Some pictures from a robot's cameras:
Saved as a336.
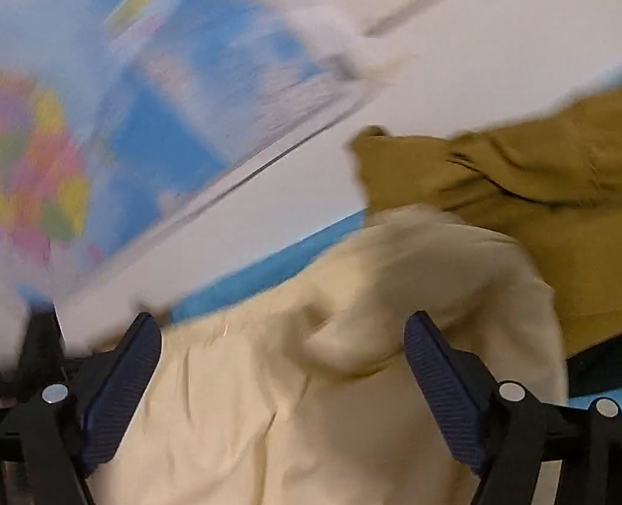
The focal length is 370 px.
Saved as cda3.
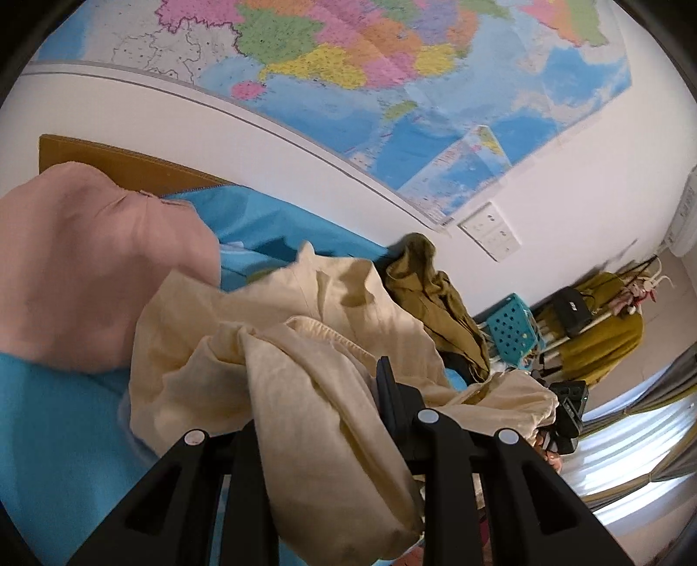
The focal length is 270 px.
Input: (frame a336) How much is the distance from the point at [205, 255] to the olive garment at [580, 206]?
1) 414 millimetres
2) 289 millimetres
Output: 1) 414 millimetres
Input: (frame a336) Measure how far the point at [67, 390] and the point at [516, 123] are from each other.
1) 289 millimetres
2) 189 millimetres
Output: 1) 289 millimetres
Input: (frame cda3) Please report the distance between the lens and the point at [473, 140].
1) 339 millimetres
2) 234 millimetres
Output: 1) 339 millimetres
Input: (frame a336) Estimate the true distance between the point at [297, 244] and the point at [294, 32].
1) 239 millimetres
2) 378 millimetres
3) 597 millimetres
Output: 1) 239 millimetres
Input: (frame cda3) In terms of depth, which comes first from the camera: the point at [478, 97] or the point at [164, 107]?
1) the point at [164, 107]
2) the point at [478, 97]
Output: 1) the point at [164, 107]
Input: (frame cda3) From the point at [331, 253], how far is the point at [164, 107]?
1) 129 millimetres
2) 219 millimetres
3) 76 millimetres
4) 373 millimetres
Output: 4) 373 millimetres
